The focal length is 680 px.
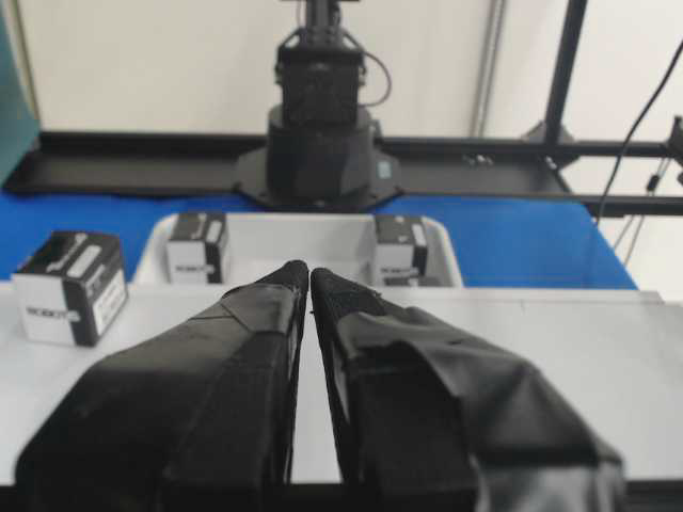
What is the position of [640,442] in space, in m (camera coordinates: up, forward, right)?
(-0.112, 0.395, 0.183)

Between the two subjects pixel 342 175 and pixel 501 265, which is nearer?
pixel 501 265

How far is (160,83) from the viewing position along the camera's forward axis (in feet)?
4.791

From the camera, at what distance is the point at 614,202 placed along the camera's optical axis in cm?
80.3

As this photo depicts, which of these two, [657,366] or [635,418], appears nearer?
[635,418]

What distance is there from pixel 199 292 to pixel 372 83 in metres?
1.005

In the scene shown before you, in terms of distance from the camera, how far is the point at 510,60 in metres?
1.431

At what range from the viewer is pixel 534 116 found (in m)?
1.488

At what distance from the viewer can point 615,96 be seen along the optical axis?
1.512 m

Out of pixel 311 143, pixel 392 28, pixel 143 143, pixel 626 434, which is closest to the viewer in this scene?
pixel 626 434

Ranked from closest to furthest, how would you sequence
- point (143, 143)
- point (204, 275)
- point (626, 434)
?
point (626, 434), point (204, 275), point (143, 143)

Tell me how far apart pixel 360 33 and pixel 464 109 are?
0.282 metres

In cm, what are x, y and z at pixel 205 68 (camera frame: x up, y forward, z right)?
(38.8, 144.3, -26.2)

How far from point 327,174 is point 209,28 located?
781mm

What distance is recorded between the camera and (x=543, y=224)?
0.749 meters

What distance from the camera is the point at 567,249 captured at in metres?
0.705

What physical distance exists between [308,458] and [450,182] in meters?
0.525

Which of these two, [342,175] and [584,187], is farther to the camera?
[584,187]

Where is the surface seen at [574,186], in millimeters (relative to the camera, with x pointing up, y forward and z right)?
(155, 1619, 588)

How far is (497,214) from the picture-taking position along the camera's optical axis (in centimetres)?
76.7

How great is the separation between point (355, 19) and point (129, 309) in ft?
3.489

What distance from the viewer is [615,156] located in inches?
37.20

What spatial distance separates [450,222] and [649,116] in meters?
1.006
